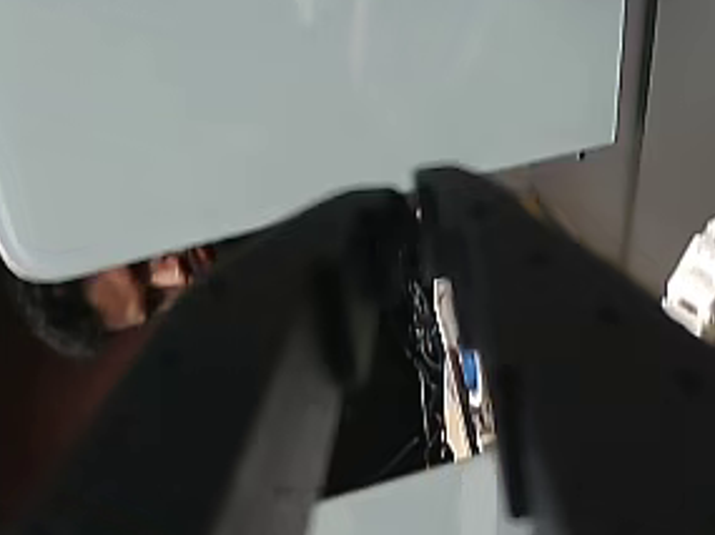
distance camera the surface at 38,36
48.4 centimeters
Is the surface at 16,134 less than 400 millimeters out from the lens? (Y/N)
N
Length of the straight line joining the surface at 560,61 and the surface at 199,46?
20.0 centimeters
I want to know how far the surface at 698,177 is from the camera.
55.8 centimeters
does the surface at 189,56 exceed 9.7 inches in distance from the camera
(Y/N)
Y
